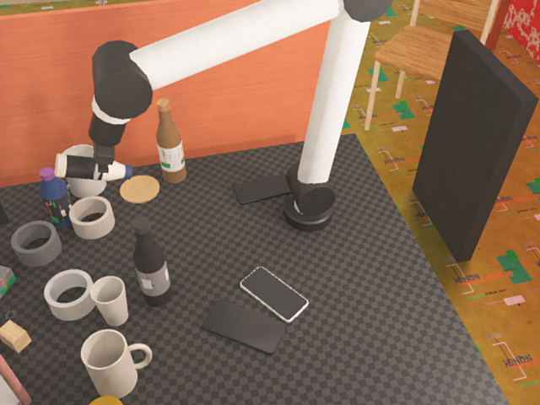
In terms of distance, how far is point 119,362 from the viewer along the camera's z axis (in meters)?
0.935

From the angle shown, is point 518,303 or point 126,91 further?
point 518,303

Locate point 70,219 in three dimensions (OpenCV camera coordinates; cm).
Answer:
(-47.6, 4.1, 130.0)

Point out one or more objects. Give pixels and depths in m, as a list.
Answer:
- cup [108, 293]: 1.106 m
- block [14, 336]: 1.050 m

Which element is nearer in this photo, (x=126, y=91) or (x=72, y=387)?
(x=126, y=91)

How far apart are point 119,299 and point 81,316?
0.133 m

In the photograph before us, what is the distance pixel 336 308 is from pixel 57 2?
12.591ft

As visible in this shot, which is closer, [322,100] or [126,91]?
[126,91]

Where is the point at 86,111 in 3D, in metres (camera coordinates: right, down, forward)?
(-0.538, -0.266, 1.596)

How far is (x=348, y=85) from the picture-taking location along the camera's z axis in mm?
1049

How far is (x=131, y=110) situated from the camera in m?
0.889

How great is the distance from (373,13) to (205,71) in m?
0.760

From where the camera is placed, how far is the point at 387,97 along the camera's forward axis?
10.659 ft

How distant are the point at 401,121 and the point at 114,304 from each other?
2.382 m

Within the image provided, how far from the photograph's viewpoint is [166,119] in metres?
1.284

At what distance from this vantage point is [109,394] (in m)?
0.988

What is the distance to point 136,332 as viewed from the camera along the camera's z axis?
3.612 ft

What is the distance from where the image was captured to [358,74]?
342.2 centimetres
